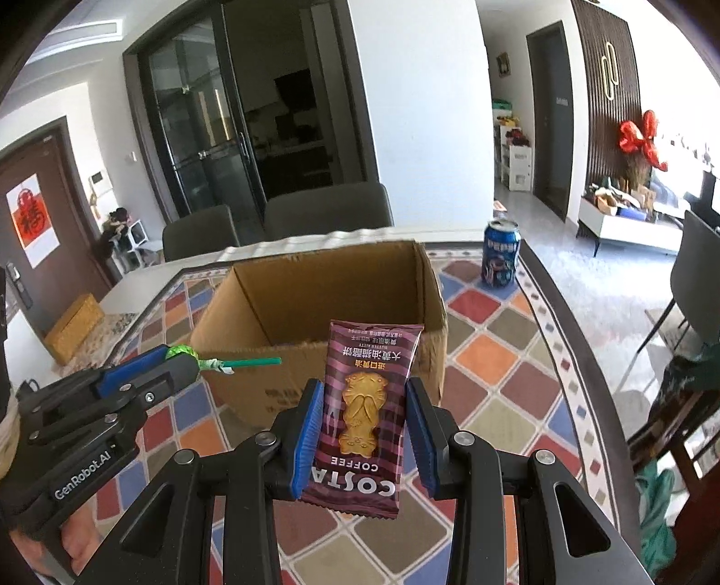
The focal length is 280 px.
The camera's distance to pixel (481, 342) comes out to 14.1in.
Judging by eye, pixel (269, 80) is 104.0in from the camera.
Of pixel (323, 441) and pixel (163, 334), the one with the larger depth is pixel (163, 334).
From the camera's viewpoint, the closer of pixel (484, 280) and pixel (413, 540) is pixel (413, 540).
Going straight from pixel (163, 334) to pixel (269, 80) covers 140.3in.
Along the camera's viewing axis, pixel (582, 165) is 64.9in out.
